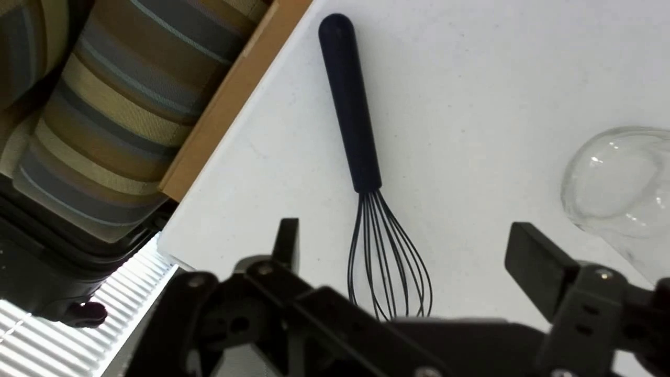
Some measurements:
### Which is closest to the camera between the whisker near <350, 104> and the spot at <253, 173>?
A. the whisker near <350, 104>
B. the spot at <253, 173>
A

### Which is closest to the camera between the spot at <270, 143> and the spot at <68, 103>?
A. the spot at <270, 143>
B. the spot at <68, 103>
A

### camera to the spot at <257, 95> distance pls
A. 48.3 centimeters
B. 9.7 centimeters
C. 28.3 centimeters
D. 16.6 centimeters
C

